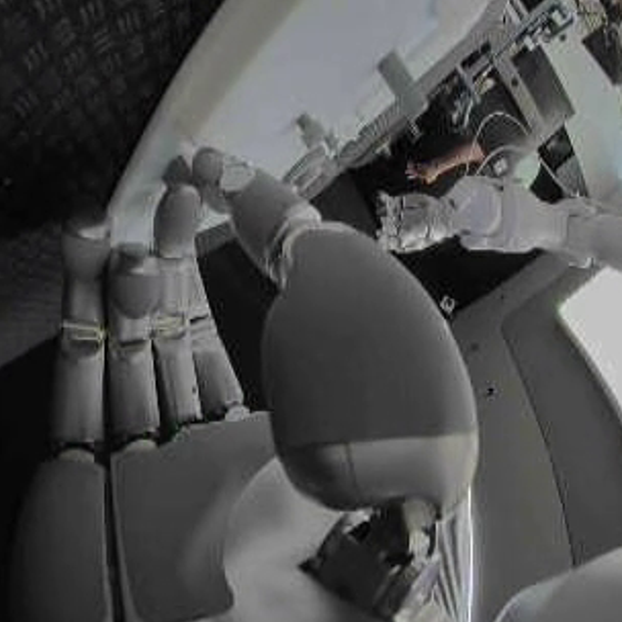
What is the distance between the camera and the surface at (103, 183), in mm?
About 88 millimeters.
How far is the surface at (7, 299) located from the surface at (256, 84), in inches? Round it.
About 6 inches.
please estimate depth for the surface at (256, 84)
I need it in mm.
About 82 millimeters.
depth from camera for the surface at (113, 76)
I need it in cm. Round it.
About 5 centimeters.
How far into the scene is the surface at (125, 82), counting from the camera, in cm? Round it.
About 6 centimeters.
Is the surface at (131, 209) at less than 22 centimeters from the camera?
Yes.
